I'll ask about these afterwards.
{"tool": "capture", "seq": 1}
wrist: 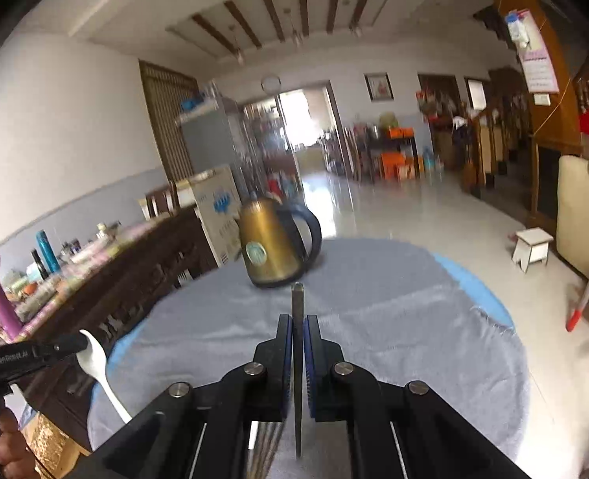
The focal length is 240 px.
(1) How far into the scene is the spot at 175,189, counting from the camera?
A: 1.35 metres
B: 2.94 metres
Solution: A: 1.35 metres
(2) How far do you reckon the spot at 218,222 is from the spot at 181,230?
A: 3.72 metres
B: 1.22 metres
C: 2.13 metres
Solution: B: 1.22 metres
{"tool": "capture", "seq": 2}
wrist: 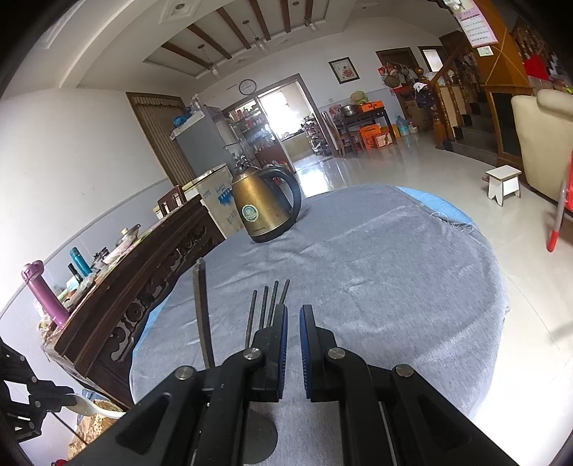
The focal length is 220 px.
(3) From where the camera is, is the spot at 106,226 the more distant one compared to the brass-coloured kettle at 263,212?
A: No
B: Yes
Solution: B: Yes
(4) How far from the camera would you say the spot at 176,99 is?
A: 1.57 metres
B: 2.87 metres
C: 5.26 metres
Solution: B: 2.87 metres
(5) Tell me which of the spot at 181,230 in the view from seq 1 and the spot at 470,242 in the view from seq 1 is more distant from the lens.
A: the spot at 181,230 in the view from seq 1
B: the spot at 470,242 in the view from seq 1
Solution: B: the spot at 470,242 in the view from seq 1
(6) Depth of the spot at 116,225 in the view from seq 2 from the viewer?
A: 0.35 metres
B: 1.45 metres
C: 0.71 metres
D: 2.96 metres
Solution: B: 1.45 metres
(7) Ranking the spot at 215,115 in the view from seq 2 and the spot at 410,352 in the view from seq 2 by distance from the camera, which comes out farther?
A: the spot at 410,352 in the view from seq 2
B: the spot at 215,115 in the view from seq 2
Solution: B: the spot at 215,115 in the view from seq 2
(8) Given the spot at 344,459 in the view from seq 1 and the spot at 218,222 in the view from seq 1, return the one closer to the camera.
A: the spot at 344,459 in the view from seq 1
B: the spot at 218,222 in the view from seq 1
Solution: A: the spot at 344,459 in the view from seq 1
